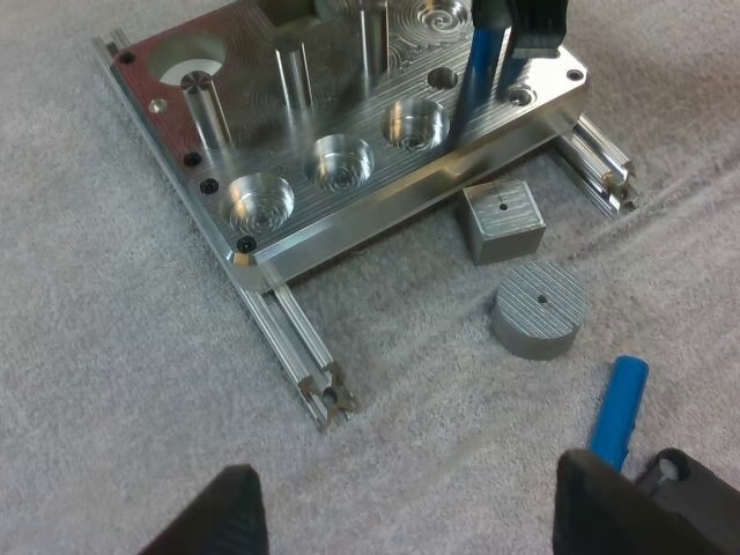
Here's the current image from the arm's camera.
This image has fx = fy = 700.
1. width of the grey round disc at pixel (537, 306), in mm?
48 millimeters.
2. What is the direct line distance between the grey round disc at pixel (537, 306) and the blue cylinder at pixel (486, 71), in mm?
150 millimeters.
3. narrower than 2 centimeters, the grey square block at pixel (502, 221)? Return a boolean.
False
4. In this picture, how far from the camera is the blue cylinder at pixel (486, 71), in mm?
429 millimeters.
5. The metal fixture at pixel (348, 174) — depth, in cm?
40.2 centimeters.
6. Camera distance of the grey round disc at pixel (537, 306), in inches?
15.1 inches.
